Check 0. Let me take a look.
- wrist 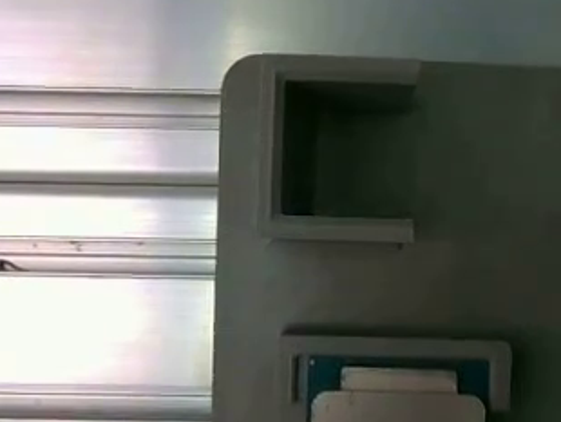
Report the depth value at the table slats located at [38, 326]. About 0.199 meters
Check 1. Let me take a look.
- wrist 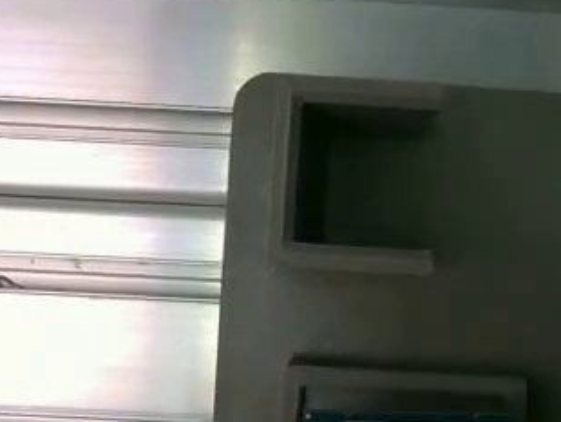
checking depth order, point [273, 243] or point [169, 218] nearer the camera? Point [273, 243]
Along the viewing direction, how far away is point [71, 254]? About 0.192 meters
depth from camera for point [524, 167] About 0.176 meters
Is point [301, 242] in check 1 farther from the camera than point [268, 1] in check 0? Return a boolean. False
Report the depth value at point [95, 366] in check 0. About 0.198 meters
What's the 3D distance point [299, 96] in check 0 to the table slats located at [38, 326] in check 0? About 0.096 meters
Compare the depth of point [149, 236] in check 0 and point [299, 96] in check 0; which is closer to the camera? Point [299, 96] in check 0
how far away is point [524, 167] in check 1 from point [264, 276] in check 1 About 0.071 meters
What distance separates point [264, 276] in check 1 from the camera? About 0.180 meters
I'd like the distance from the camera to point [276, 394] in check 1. About 0.178 meters
